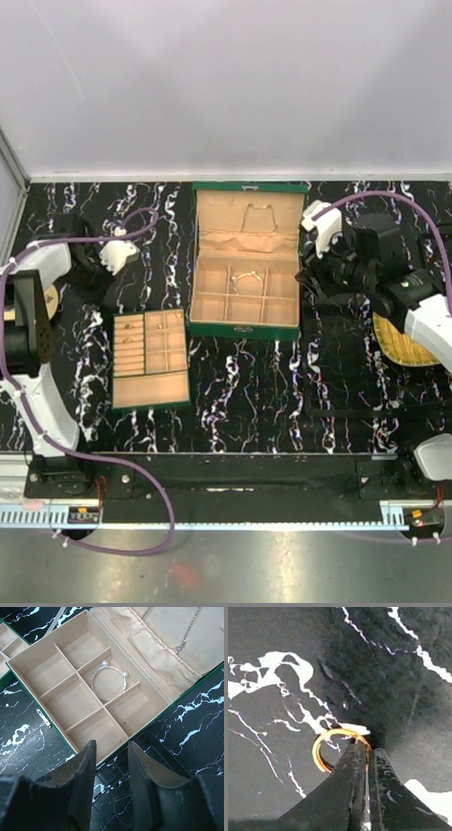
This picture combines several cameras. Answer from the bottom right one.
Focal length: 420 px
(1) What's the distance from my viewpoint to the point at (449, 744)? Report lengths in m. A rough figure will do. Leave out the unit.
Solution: 0.15
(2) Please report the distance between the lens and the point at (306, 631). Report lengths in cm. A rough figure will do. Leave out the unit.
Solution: 13
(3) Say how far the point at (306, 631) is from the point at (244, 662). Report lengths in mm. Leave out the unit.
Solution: 24
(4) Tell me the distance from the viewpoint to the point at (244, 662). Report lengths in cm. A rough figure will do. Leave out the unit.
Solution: 14
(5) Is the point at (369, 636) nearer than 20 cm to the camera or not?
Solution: Yes.
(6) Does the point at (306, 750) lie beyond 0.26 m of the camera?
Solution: No.
